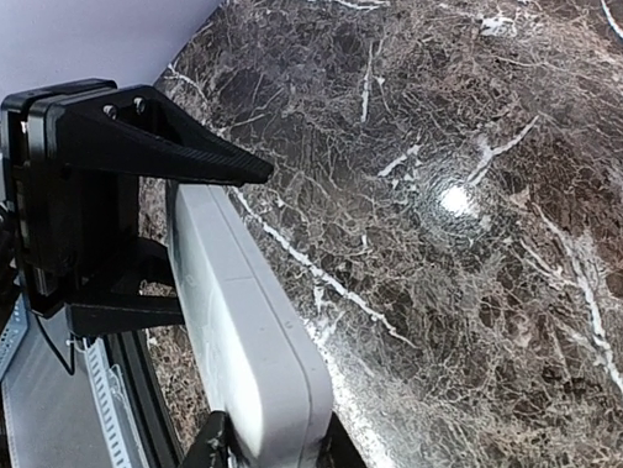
[request] Is it point 326,99 or point 429,353 that's farther from the camera?
[reply] point 326,99
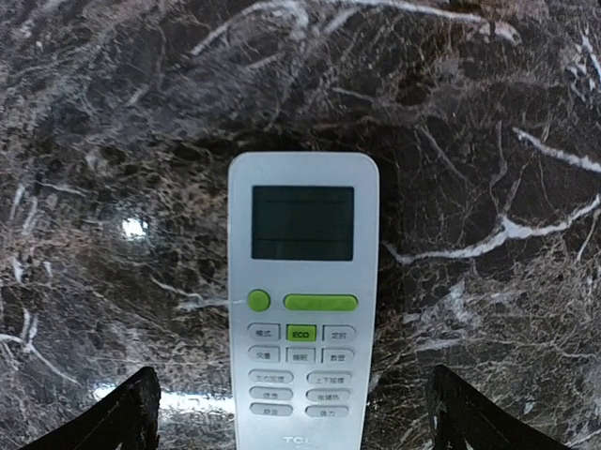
[request] Is it point 515,94 or point 52,418 that's farther from the camera?
[reply] point 52,418
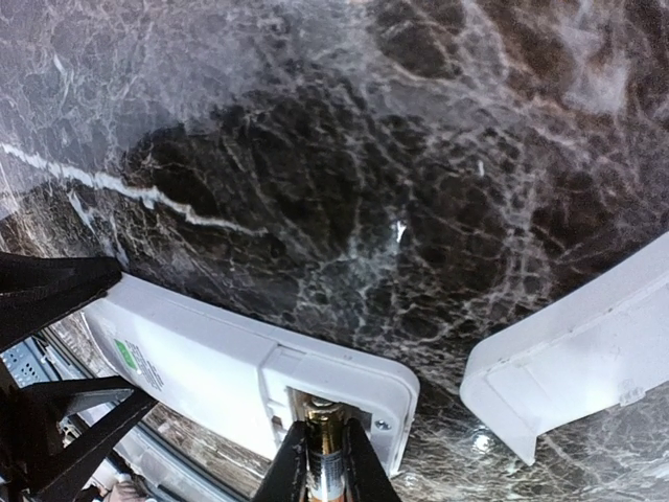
[request] Is it point 147,447 or point 203,304 that's farther from the camera?
[reply] point 147,447
